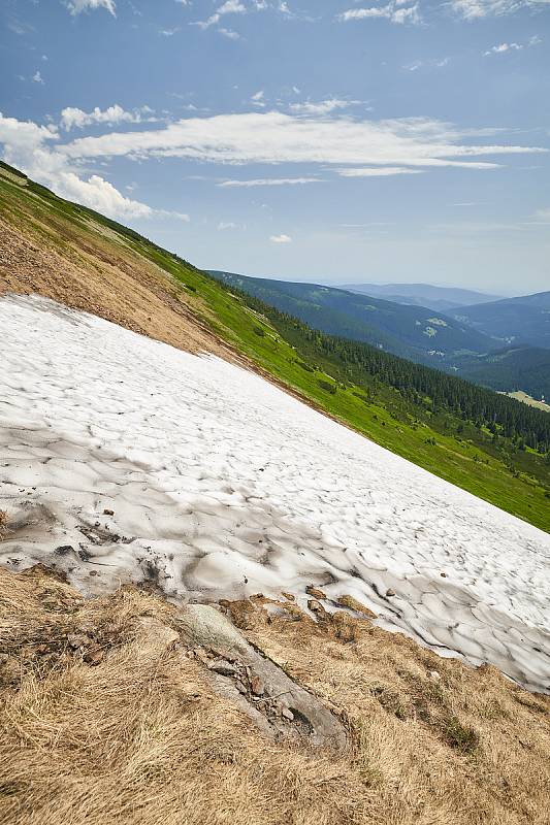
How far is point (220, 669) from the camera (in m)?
5.285
